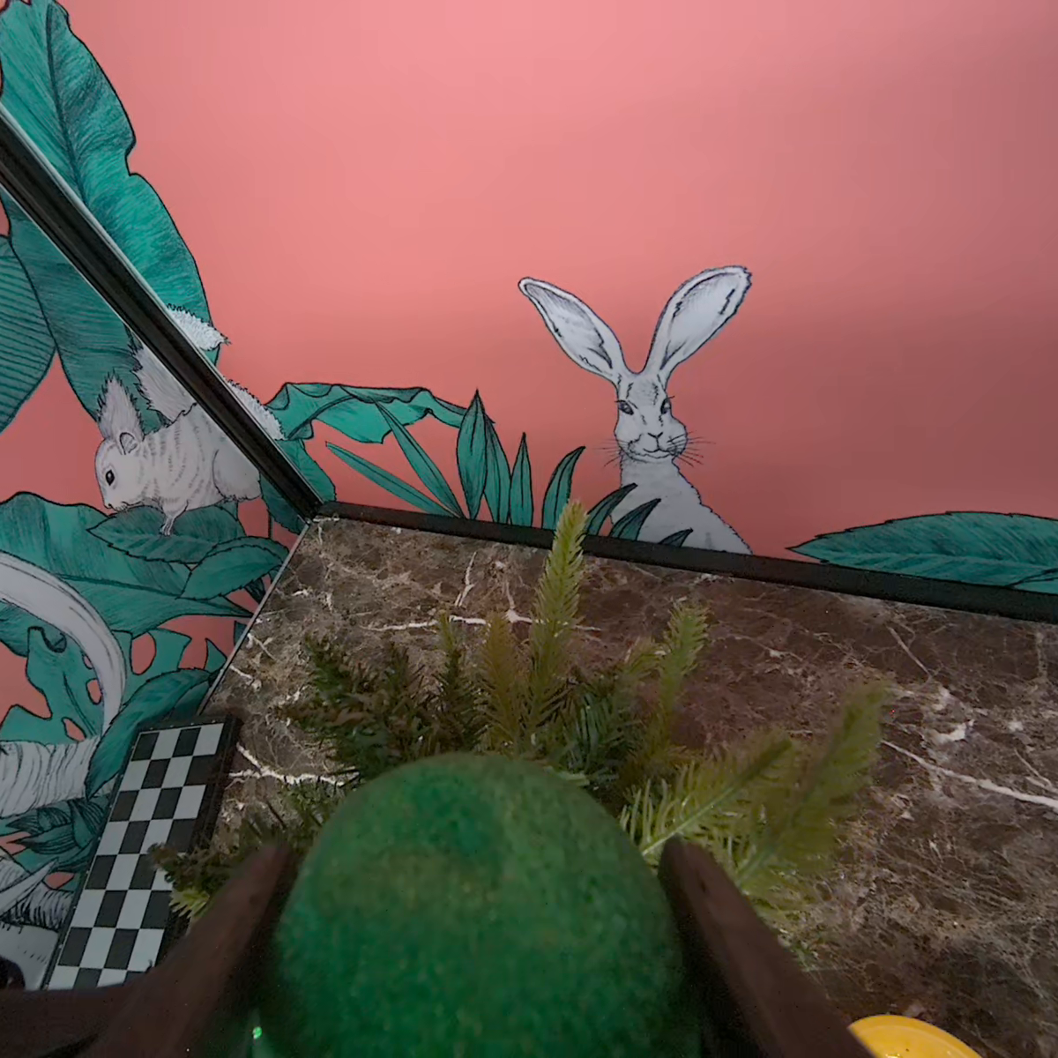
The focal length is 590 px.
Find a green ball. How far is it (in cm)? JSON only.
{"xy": [477, 923], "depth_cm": 6.6}
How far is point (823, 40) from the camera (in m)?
0.283
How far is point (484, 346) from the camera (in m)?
0.530
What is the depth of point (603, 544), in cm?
67.1
